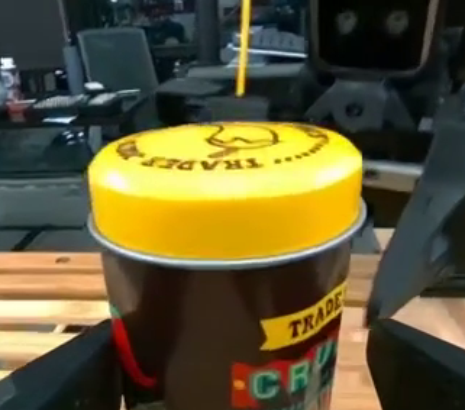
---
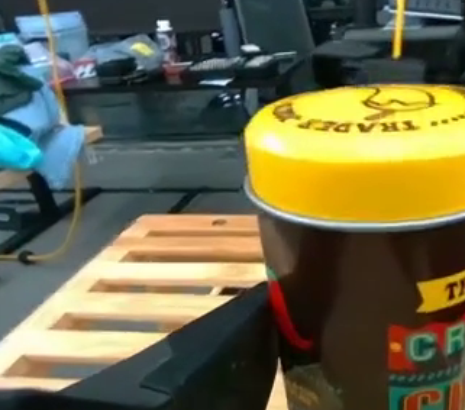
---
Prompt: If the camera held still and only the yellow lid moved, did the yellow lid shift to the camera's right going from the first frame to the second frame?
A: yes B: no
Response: A

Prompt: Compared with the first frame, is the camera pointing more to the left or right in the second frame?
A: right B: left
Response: B

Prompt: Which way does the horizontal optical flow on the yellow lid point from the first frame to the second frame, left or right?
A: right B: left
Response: A

